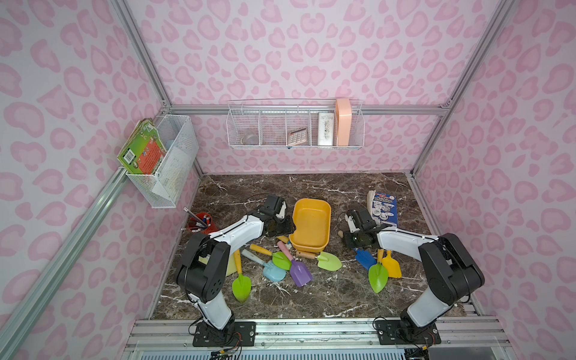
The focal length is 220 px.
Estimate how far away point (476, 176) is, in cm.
87.2
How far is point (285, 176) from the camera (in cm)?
122.6
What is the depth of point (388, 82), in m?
0.92
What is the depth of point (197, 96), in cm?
94.5
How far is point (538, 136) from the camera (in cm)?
65.1
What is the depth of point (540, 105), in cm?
64.1
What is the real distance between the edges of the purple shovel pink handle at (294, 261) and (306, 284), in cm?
9.5
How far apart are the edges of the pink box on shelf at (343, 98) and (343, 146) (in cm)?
18.4
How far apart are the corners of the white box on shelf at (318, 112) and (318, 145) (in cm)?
13.8
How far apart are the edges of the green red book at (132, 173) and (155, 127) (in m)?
0.18
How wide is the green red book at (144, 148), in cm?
15.5
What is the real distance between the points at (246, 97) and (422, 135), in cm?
85.2
